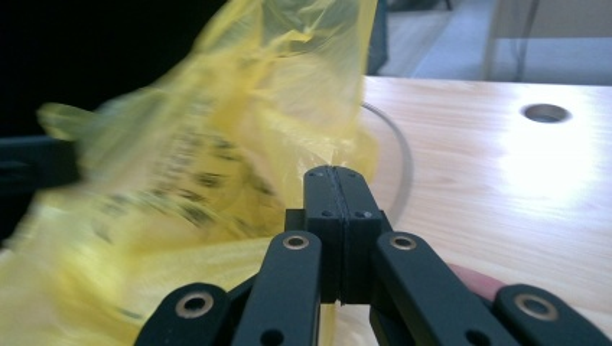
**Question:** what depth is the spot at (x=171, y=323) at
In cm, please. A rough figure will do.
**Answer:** Depth: 5 cm.

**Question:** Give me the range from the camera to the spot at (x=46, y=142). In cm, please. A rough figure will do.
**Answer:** It's about 13 cm away.

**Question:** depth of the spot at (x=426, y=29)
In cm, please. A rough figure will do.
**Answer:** The camera is 253 cm from the spot at (x=426, y=29).

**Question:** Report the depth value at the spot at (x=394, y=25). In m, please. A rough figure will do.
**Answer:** 2.76 m.

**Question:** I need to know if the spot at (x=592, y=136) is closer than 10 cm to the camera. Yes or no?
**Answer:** No

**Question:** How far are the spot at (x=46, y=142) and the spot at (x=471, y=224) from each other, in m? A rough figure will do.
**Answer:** It's about 0.32 m.

